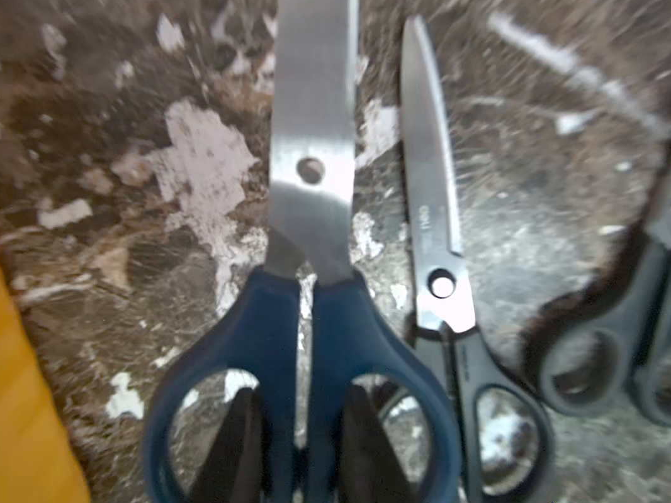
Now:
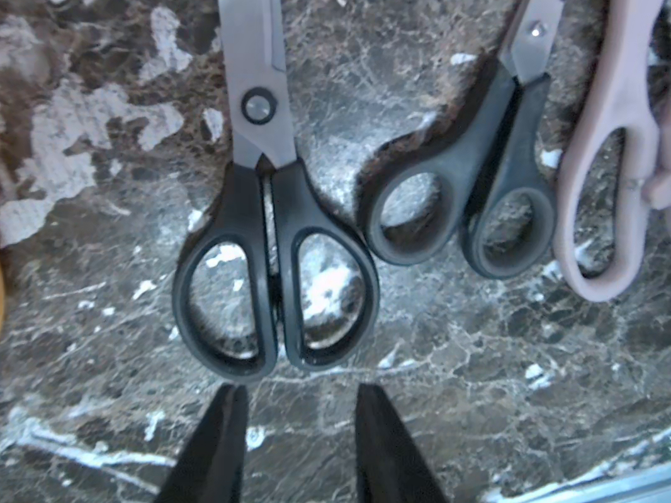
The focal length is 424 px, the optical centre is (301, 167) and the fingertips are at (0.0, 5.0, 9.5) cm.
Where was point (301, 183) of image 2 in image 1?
[478, 345]
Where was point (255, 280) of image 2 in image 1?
[441, 432]
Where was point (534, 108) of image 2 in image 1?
out of view
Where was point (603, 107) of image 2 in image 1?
out of view
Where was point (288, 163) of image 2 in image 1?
[467, 329]
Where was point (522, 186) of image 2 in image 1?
out of view
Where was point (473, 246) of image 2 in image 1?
[643, 395]
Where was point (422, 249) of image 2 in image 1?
[592, 399]
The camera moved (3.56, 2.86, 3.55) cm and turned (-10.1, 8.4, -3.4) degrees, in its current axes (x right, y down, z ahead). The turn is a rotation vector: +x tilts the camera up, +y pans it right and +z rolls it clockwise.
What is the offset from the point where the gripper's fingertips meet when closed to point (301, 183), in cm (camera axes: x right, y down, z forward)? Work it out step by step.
In image 1: (478, 345)
Lens distortion: small
With the camera's turn undone = (478, 345) rotated by (10.1, -8.4, 3.4) degrees = (394, 264)
Disparity in x = 394 − 301 = 93 px
Pixels from centre = 394 − 301 = 93 px
Depth = (focal length × move right − pixels from centre × move ahead) ÷ disparity = (424 × 3.56 − 93 × 3.55) ÷ 93 = (1509.44 − 330.15) ÷ 93 = 1179.29 ÷ 93 = 12.7 cm
Right of the camera = (x − centre x) × depth ÷ focal length = (301 − 301) × 12.7 ÷ 424 = 0.0 cm
Down from the camera = (y − centre y) × depth ÷ focal length = (183 − 167) × 12.7 ÷ 424 = 0.5 cm
Offset = (right, down, depth) − fingertips = (0.0, 0.5, 12.7) − (0.0, 5.0, 9.5) = (0.0, -4.5, 3.2) cm
If I closed now, would that point be between the fingertips? no
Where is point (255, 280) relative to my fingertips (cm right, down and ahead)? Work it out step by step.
In image 1: (441, 432)
Lens distortion: small
With the camera's turn undone = (441, 432) rotated by (10.1, -8.4, 3.4) degrees = (354, 336)
Disparity in x = 354 − 255 = 99 px
Pixels from centre = 354 − 301 = 53 px
Depth = (focal length × move right − pixels from centre × move ahead) ÷ disparity = (424 × 3.56 − 53 × 3.55) ÷ 99 = (1509.44 − 188.15) ÷ 99 = 1321.29 ÷ 99 = 13.3 cm
Right of the camera ≈ -1.5 cm
Down from the camera ≈ 3.3 cm
Offset = (right, down, depth) − fingertips = (-1.5, 3.3, 13.3) − (0.0, 5.0, 9.5) = (-1.5, -1.7, 3.8) cm
If I closed now, would that point be between the fingertips? no
